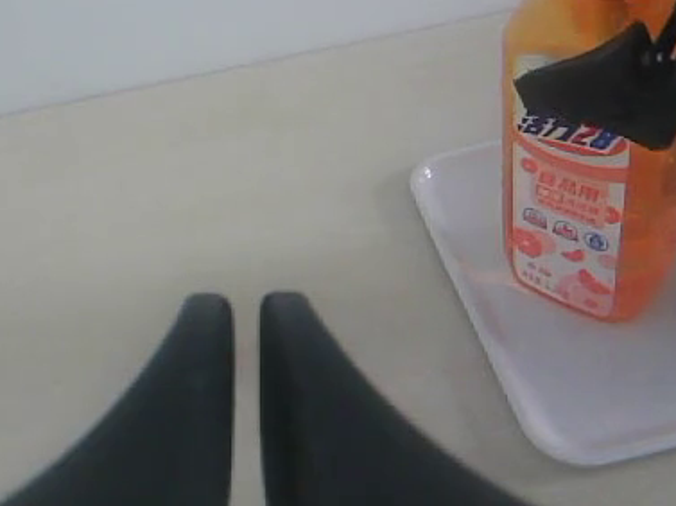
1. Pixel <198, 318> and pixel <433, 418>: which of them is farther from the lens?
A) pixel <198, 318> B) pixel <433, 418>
B
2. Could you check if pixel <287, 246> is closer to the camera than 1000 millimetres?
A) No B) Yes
B
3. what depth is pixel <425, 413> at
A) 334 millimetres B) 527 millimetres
B
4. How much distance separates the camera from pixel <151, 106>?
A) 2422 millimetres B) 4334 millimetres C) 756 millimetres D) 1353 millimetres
C
